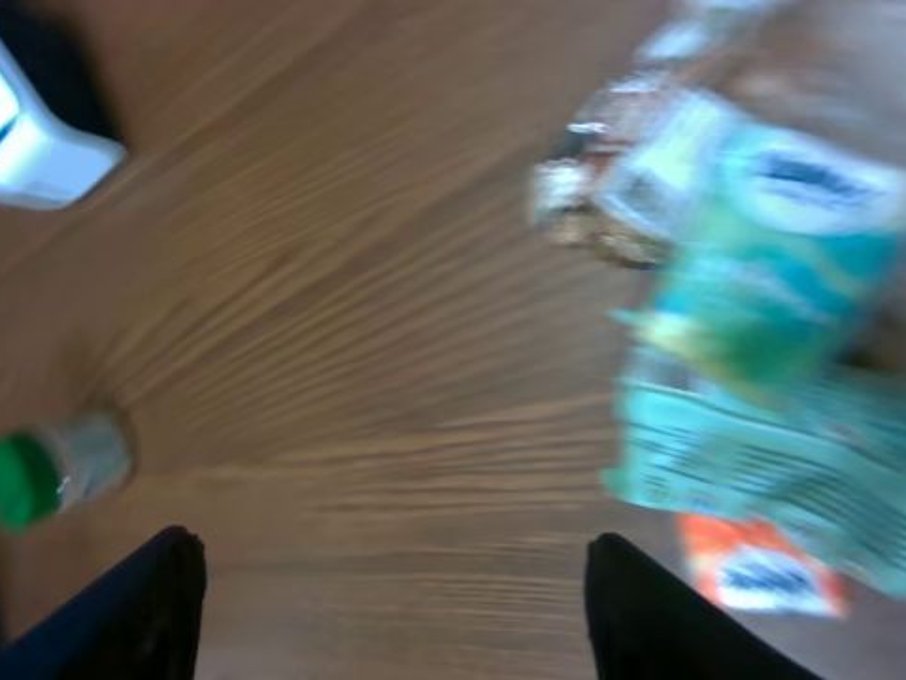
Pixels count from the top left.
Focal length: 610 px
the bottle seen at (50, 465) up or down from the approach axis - down
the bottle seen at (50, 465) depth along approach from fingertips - 0.277 meters
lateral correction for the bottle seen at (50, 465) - left
